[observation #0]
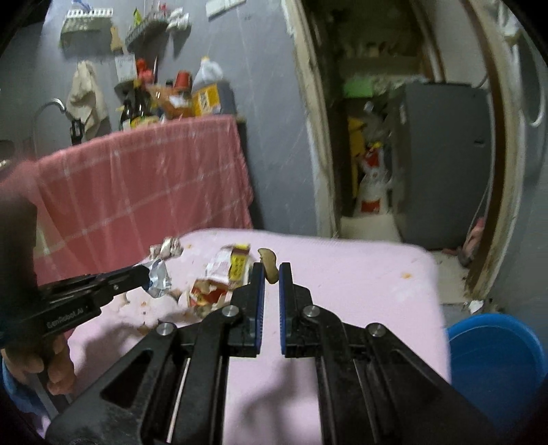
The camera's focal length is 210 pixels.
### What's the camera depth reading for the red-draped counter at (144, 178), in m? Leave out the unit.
0.356

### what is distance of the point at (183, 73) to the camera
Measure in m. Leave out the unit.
0.624

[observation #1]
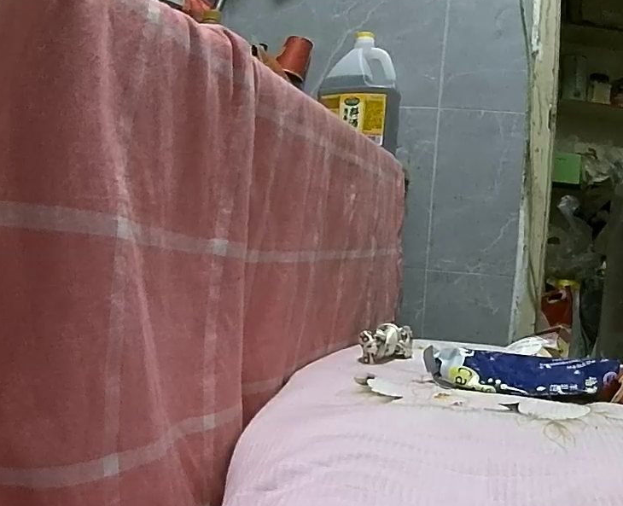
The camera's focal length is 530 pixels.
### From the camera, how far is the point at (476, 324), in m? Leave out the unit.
0.897

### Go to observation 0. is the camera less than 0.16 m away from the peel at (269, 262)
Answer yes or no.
Yes.

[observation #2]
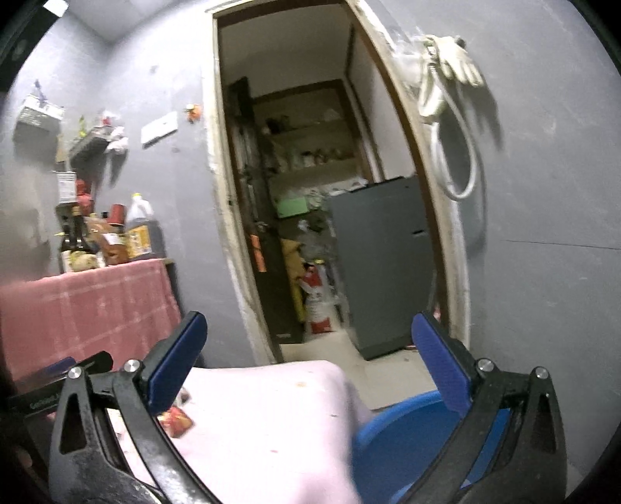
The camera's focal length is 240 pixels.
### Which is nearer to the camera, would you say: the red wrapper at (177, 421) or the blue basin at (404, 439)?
red wrapper

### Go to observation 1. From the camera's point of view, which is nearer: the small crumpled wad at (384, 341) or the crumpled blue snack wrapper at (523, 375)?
crumpled blue snack wrapper

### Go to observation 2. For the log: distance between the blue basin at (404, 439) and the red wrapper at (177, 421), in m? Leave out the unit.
0.350

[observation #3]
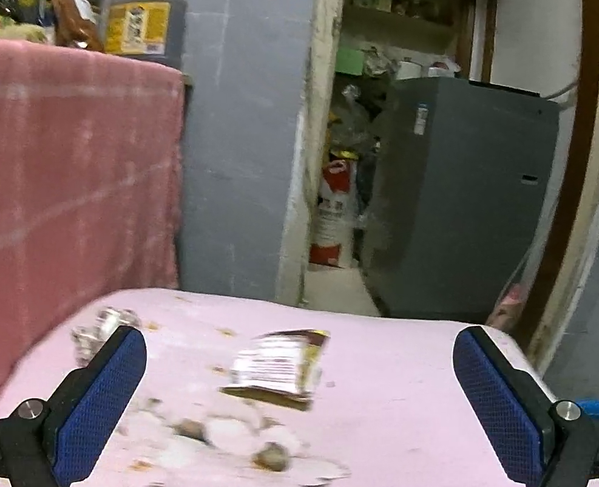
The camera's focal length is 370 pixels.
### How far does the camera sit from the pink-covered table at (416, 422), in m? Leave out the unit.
0.249

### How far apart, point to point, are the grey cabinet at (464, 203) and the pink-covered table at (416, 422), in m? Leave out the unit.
0.967

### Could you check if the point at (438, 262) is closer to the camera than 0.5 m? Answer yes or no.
No.

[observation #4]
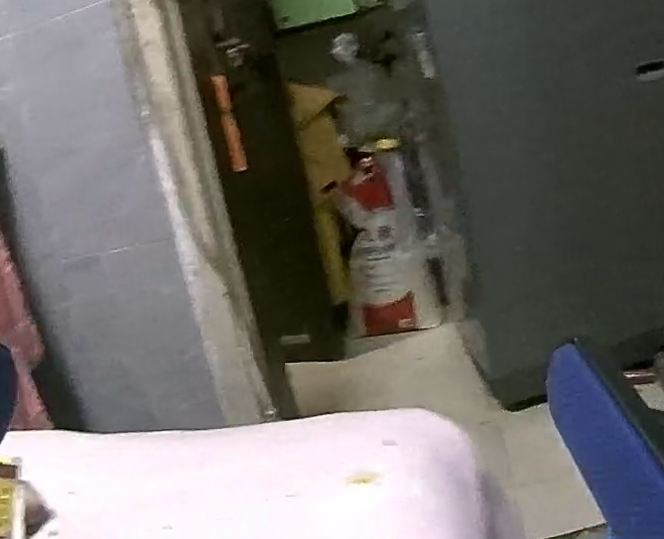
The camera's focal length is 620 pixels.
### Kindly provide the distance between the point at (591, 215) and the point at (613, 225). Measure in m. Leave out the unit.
0.055

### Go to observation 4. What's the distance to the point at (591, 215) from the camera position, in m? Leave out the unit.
1.056

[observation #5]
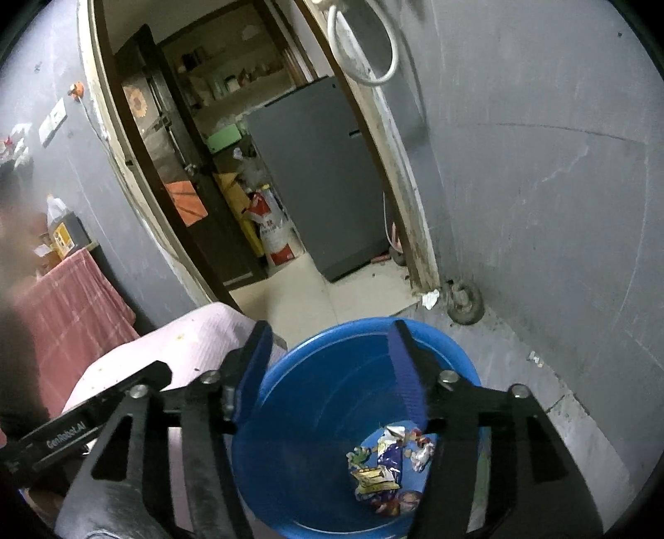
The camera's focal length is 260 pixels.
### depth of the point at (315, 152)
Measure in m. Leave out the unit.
0.964

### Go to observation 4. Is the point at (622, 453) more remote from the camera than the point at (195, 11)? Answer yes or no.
No.

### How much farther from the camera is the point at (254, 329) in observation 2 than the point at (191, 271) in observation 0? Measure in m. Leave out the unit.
0.458

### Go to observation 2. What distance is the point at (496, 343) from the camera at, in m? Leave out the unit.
0.609

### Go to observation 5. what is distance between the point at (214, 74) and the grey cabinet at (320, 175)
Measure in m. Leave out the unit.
1.425

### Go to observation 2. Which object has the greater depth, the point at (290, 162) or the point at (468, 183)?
point at (290, 162)

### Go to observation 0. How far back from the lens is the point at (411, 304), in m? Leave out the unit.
0.162

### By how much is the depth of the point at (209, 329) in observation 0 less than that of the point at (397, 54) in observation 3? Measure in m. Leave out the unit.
1.688

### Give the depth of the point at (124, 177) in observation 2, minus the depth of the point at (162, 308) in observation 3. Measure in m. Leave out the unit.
0.402

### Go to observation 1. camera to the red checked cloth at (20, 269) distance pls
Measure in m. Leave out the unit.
0.186

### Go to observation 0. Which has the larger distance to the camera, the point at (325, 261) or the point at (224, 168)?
point at (224, 168)

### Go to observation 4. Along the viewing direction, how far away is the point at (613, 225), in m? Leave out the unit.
1.061

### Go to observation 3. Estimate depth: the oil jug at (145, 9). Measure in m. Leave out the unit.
0.491

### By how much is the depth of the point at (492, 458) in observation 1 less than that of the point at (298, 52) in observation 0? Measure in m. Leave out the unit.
0.232

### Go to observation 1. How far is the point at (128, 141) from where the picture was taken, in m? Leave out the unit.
0.238

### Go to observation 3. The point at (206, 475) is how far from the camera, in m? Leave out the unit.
0.182

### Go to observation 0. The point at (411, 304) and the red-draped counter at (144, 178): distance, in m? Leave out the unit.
0.463

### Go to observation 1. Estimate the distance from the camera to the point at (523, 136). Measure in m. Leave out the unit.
0.866

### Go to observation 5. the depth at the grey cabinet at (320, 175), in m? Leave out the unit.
1.005

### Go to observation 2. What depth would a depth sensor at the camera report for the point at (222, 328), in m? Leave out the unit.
0.746

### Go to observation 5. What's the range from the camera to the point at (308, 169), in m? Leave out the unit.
0.986

